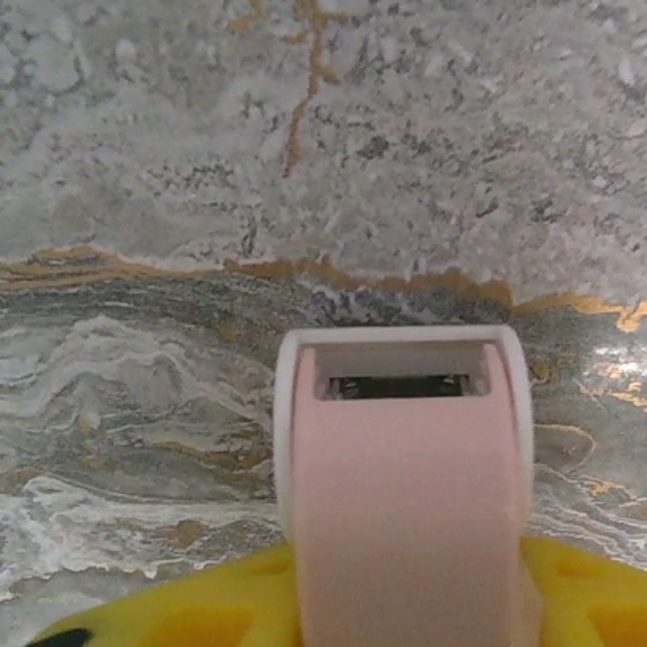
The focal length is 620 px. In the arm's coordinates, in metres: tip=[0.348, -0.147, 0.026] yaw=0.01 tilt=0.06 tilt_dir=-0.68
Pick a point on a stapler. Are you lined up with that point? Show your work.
Stapler: pixel (407, 597)
Where the gripper would land: (419, 520)
Error right in the picture ≈ -0.002 m
Error up in the picture ≈ 0.020 m (measured in the arm's xy plane; from this camera angle, the point appears below the landing spot)
Picture right, in the arm's axes = (cos(yaw), sin(yaw)) = (cos(0.01), sin(0.01)) = (1.000, 0.010)
Picture up, in the arm's axes = (-sin(yaw), cos(yaw)) = (-0.010, 1.000)
Move = error right · picture right + error up · picture up = -0.002 · (1.000, 0.010) + 0.020 · (-0.010, 1.000) = (-0.002, 0.020) m
New position = tip + move = (0.348, -0.147) + (-0.002, 0.020) = (0.346, -0.127) m
Distance to move = √((-0.002)² + 0.020²) = 0.02010 m
Lined up (within 0.02 m)? 0.02010 ≥ 0.02, so no
